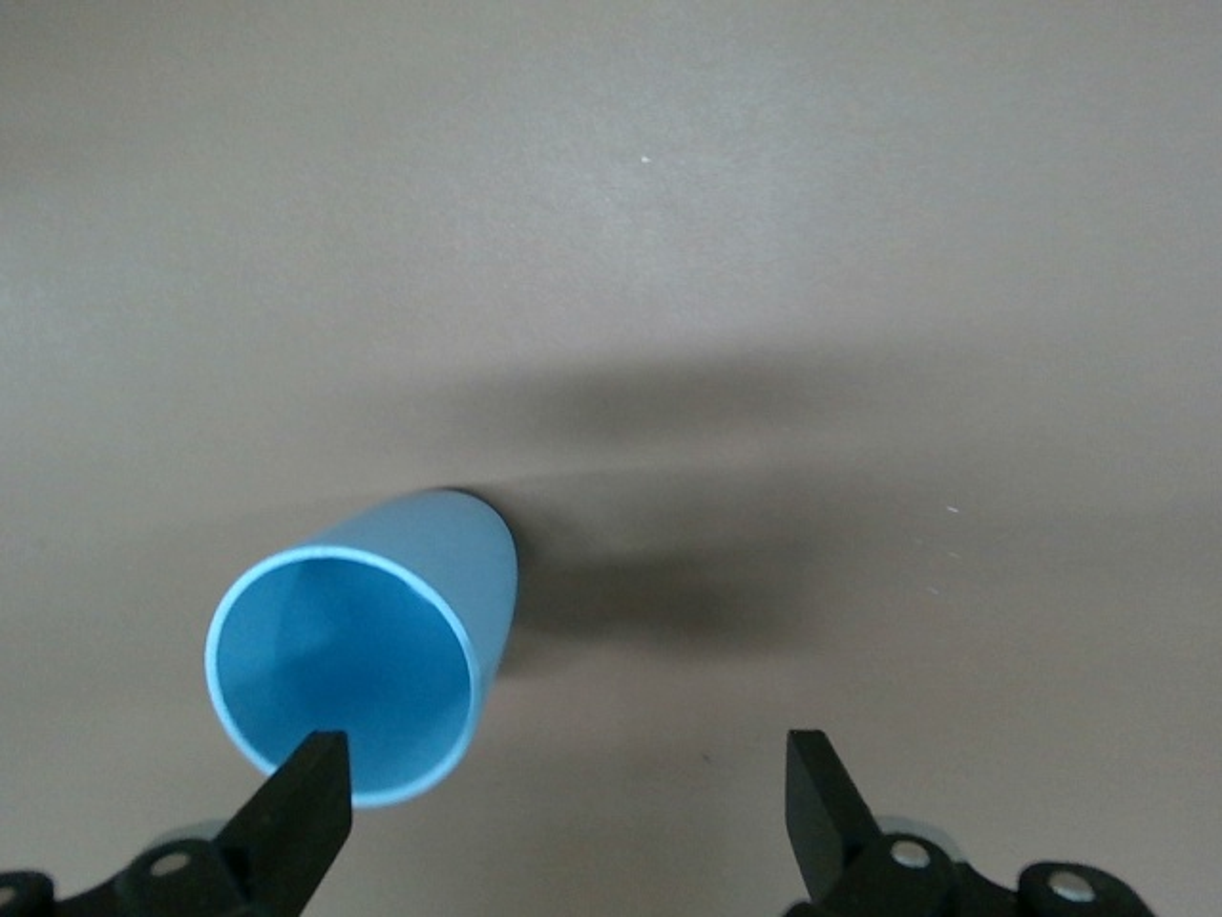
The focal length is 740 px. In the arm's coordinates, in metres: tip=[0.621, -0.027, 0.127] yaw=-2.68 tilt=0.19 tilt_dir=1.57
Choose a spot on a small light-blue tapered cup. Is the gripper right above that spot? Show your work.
Small light-blue tapered cup: at (373, 640)
Going straight down, the gripper lands at: (620, 533)
Error right in the image ≈ -0.091 m
Error up in the image ≈ -0.031 m
Image right, in the arm's axes = (cos(yaw), sin(yaw)) = (cos(-2.68), sin(-2.68)) = (-0.895, -0.445)
Image up, in the arm's axes = (-sin(yaw), cos(yaw)) = (0.445, -0.895)
Move = error right × image right + error up × image up = -0.091 × (-0.895, -0.445) + (-0.031) × (0.445, -0.895) = (0.068, 0.068) m
Goal = tip + move = (0.621, -0.027) + (0.068, 0.068) = (0.689, 0.041) m
Length of the move = √(0.068² + 0.068²) = 0.096 m
Lined up (within 0.02 m)? 0.096 ≥ 0.02, so no
